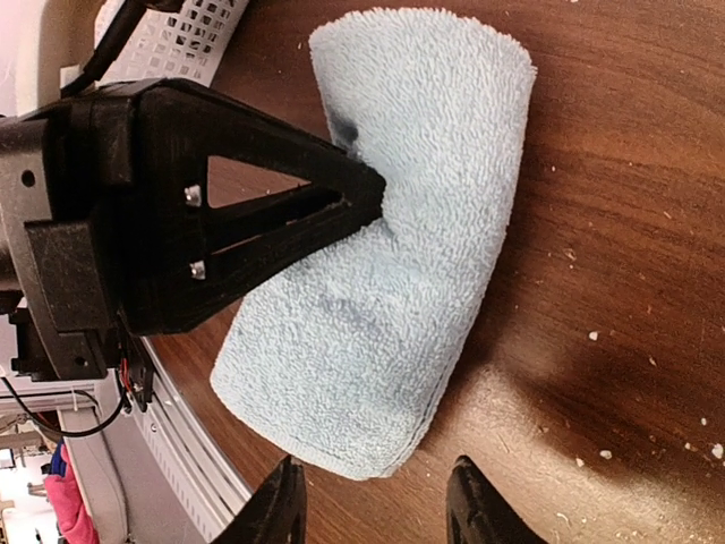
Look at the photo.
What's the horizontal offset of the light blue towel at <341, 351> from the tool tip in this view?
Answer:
left by 0.4 inches
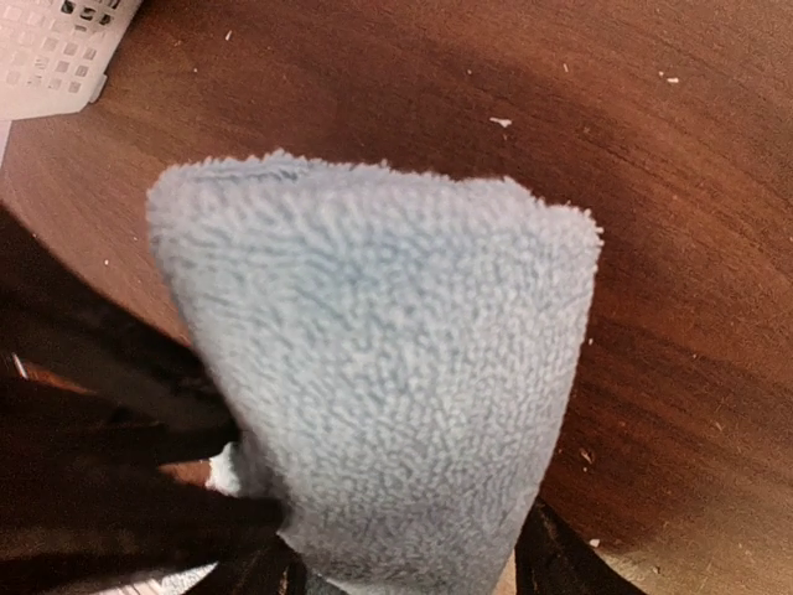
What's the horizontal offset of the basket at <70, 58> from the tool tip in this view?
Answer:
left by 7.0 inches
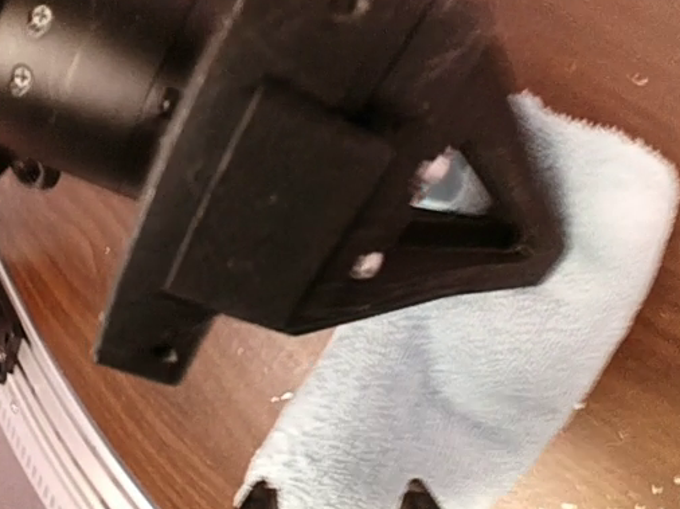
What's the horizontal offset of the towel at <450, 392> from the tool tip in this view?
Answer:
right by 1.3 inches
